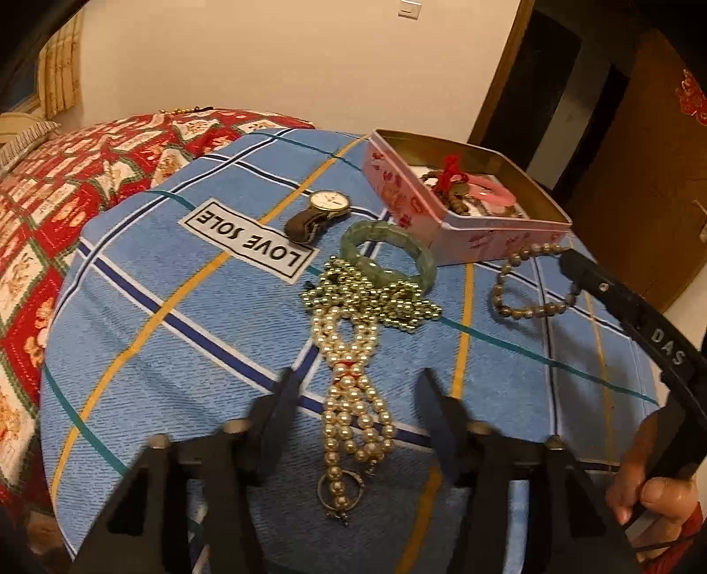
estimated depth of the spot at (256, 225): 183 millimetres
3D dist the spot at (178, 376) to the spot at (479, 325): 182 millimetres
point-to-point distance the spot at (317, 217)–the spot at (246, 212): 57 millimetres
